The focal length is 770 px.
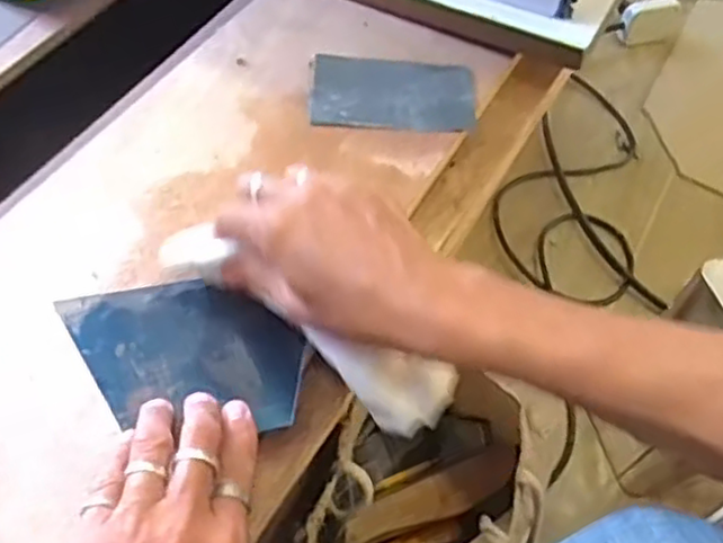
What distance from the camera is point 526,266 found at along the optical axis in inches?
33.17

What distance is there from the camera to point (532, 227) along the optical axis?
0.88 meters

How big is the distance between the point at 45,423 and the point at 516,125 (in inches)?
14.95

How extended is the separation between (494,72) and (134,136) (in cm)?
26.6

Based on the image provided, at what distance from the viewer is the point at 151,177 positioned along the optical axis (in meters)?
0.49

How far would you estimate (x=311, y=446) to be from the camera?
429 mm

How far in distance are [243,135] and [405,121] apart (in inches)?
4.43

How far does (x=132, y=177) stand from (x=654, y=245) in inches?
24.97

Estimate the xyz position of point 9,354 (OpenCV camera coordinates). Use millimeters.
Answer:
(-187, 44, 407)

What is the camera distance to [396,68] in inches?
22.04

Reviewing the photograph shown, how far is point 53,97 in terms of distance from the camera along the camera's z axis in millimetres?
819

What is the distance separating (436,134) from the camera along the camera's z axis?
527 millimetres

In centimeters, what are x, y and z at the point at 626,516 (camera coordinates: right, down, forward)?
(11.3, 10.4, 32.6)

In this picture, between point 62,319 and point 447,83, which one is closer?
point 62,319

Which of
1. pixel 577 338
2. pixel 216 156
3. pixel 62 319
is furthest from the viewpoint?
pixel 216 156

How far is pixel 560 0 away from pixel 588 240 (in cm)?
38.7

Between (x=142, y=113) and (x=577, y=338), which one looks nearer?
(x=577, y=338)

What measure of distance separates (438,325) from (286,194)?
10.4 centimetres

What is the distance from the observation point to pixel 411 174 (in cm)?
50.2

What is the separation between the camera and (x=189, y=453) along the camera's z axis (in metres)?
0.34

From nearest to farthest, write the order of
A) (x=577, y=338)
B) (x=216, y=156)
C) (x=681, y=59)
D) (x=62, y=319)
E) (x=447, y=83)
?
1. (x=577, y=338)
2. (x=62, y=319)
3. (x=216, y=156)
4. (x=447, y=83)
5. (x=681, y=59)

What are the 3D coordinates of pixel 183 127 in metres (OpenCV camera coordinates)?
(-0.120, -0.097, 0.516)

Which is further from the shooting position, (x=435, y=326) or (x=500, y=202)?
(x=500, y=202)
